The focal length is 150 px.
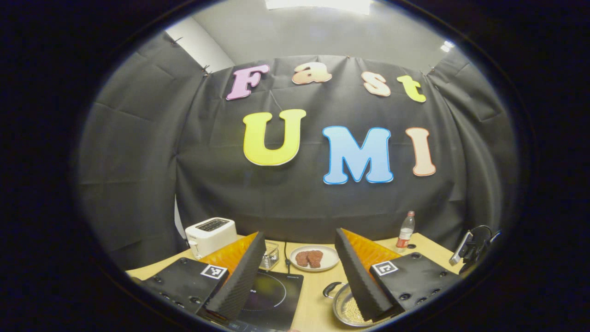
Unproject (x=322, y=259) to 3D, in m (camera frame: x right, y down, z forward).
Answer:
(0.120, 0.439, 0.503)

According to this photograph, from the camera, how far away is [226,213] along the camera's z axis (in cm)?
73.1

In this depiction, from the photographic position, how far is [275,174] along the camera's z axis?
0.72m

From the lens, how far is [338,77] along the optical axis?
29.77 inches

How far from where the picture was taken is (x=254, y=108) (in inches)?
30.91

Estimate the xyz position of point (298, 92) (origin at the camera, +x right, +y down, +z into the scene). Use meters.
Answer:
(0.024, -0.511, 0.769)

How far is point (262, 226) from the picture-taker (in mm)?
711

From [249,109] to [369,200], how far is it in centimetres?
88.0

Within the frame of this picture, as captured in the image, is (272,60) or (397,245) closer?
(397,245)

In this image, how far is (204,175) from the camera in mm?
751

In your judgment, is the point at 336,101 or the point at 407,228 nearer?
the point at 407,228

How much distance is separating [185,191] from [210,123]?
52.4 cm

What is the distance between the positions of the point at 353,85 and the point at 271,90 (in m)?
0.52

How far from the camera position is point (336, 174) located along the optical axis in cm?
69.5

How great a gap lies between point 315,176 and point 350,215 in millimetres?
283

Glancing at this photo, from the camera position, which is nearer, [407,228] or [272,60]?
[407,228]

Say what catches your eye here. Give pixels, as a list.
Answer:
- pot [343,304]
- cooktop [267,295]

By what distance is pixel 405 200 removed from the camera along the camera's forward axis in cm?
62.3
